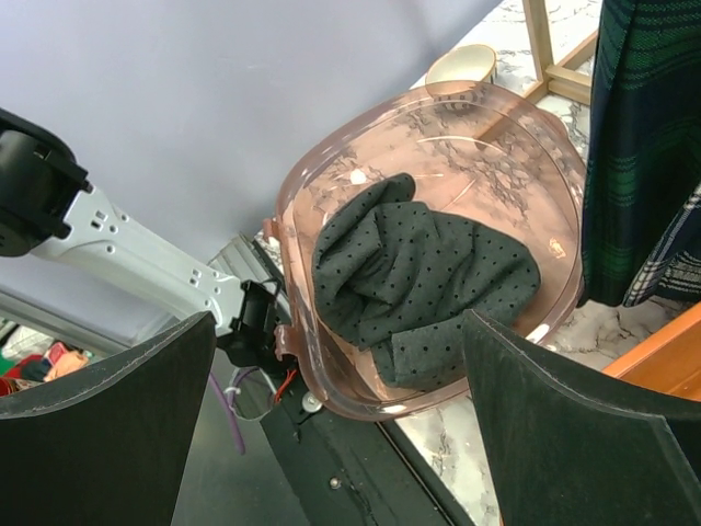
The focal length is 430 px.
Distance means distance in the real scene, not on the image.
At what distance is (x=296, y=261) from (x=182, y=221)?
28.8 centimetres

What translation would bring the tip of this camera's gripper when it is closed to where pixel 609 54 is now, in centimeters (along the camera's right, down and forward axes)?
(13.1, -12.3, 5.9)

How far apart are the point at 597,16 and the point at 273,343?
2.258 ft

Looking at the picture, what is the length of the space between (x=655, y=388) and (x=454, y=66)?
0.581 meters

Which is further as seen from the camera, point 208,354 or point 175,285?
point 175,285

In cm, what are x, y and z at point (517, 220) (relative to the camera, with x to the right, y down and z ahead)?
(20.7, -5.6, 54.2)

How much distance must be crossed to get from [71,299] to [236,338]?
0.401 metres

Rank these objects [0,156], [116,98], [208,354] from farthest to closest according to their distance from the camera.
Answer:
[116,98], [0,156], [208,354]

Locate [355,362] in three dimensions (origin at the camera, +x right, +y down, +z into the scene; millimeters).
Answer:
(2, 121, 537)

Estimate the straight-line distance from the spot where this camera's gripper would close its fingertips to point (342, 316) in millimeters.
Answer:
353

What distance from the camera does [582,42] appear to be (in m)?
0.619

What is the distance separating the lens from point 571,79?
57.4 centimetres

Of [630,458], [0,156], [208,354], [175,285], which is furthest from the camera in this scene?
[175,285]

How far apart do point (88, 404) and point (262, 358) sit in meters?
0.456

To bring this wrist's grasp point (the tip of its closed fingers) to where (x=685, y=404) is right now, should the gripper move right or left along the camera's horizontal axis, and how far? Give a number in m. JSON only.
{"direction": "right", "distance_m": 0.060}

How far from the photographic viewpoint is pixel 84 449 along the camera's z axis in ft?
0.255

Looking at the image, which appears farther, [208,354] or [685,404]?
[208,354]

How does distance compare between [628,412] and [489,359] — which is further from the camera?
[489,359]

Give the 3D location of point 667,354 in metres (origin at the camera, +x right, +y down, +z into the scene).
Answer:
(0.196, 0.056, 0.265)

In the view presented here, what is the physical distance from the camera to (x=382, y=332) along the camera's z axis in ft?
1.650

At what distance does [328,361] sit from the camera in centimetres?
47.9

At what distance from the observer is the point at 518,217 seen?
0.543 meters

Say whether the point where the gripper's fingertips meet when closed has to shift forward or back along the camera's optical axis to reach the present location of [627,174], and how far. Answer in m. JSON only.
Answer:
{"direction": "forward", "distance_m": 0.106}

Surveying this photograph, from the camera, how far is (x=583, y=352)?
42.9 centimetres

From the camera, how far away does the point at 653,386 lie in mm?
296

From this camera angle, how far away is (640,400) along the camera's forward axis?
7.1 centimetres

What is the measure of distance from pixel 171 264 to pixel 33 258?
1.221 ft
